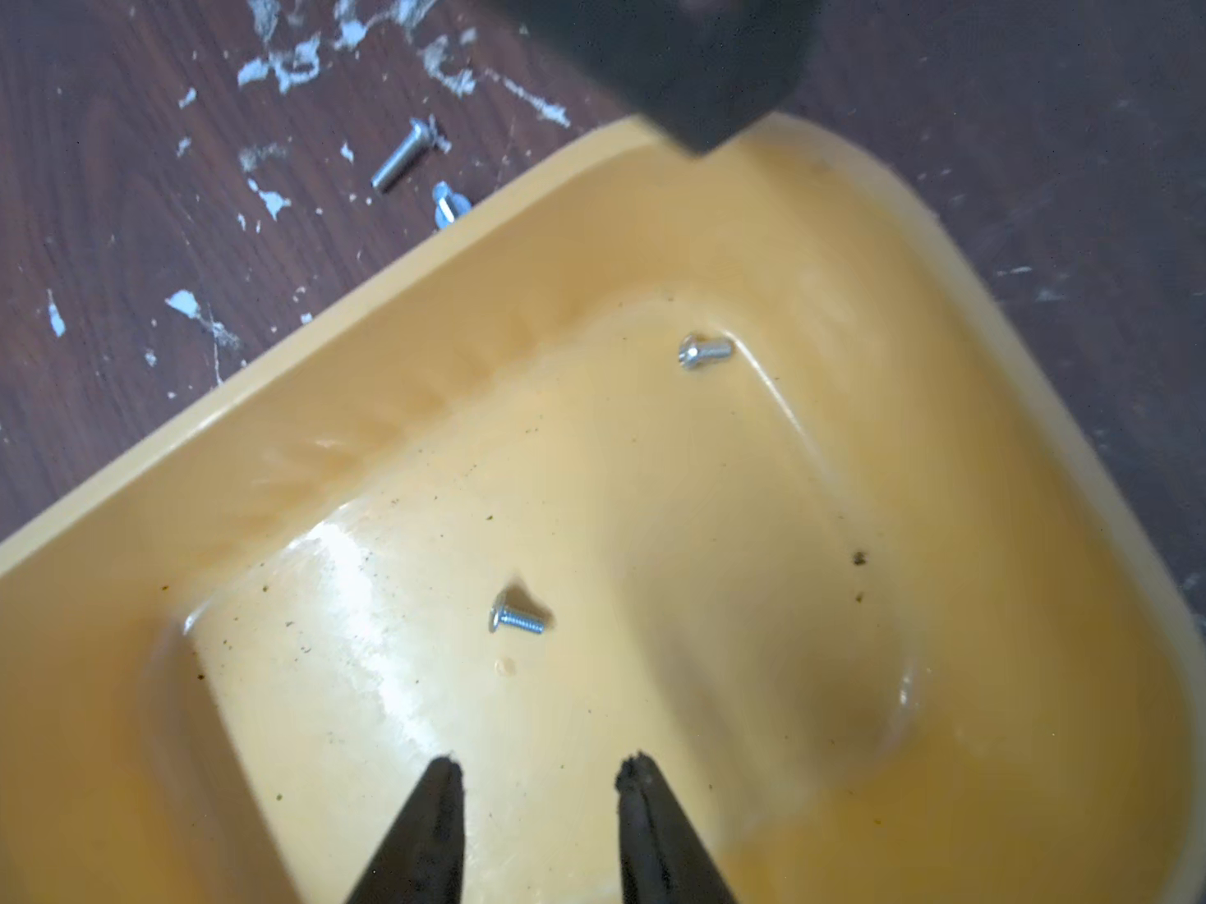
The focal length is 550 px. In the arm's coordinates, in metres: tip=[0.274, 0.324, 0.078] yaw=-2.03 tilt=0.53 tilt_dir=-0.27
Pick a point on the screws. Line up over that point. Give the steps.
Screws: at (519, 618)
Spot straight below the gripper: (560, 679)
Error right in the image ~ -0.013 m
Error up in the image ~ 0.017 m
Image right, in the arm's axes = (cos(yaw), sin(yaw)) = (cos(-2.03), sin(-2.03)) = (-0.443, -0.896)
Image up, in the arm's axes = (-sin(yaw), cos(yaw)) = (0.896, -0.443)
Move = error right * image right + error up * image up = -0.013 * (-0.443, -0.896) + 0.017 * (0.896, -0.443) = (0.021, 0.004) m
Goal = tip + move = (0.274, 0.324) + (0.021, 0.004) = (0.295, 0.328) m
Length of the move = sqrt(0.021**2 + 0.004**2) = 0.021 m
Already lined up (within 0.02 m)? 0.021 >= 0.02, so no
